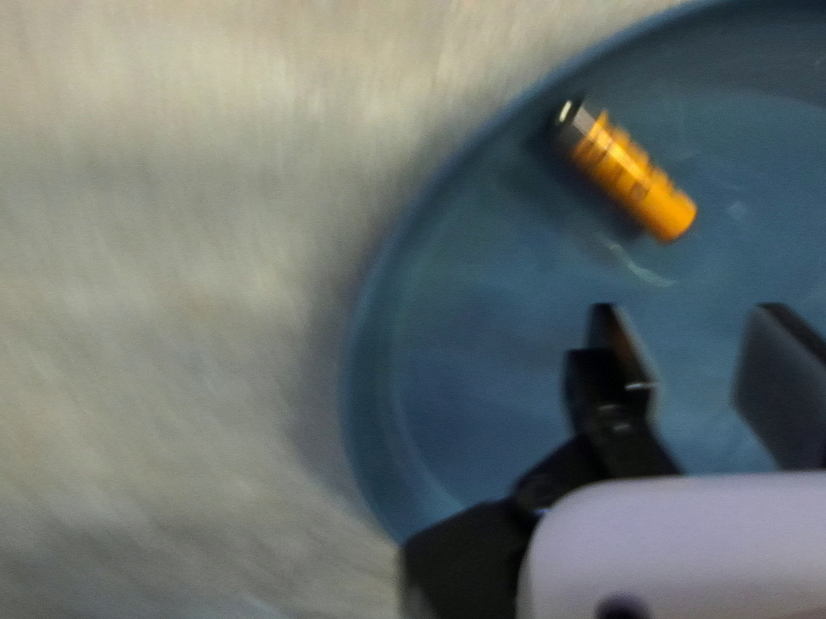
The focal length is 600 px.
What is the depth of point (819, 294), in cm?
19.6
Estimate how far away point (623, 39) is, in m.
0.136
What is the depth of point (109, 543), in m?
0.253
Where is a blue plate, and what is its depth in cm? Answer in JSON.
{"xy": [811, 108], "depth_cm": 16.3}
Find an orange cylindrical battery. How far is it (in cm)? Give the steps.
Location: (612, 160)
Edge pixels: (561, 109), (684, 231)
Span in pixels = √((684 - 561)² + (231 - 109)²) = 173 px
True span ≈ 4.8 cm
Depth = focal length · true span / span in pixels = 600 · 4.8 / 173 = 16.6 cm
